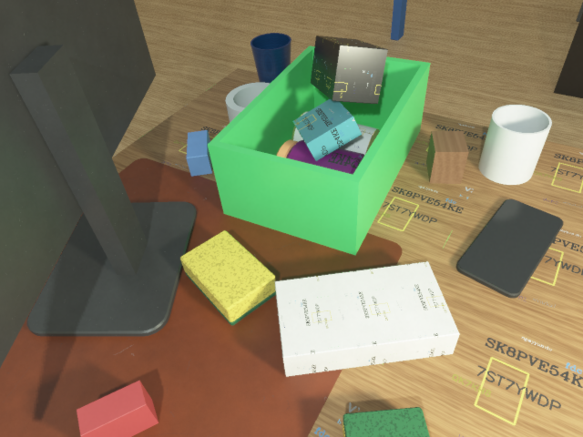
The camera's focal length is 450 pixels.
**Range to the sponge near column 229, row 277 in centimeters?**
52.4

**The spot at column 308, row 329 or the mug near column 514, row 148: which one is nearer the camera?**
spot at column 308, row 329

**What's the camera's distance to the block near column 118, row 413 in centimeters?**
40.8

**How far does the spot at column 136, row 177 lie from the point of view of this shot in centimeters?**
72.6

**In this image, is the spot at column 392, row 171 over 50 cm away from the camera? Reply YES or NO.**
YES.

**Give the 3D distance separating the spot at column 136, row 177 and the sponge near column 229, row 277. Measure in centimeters.**
30.0

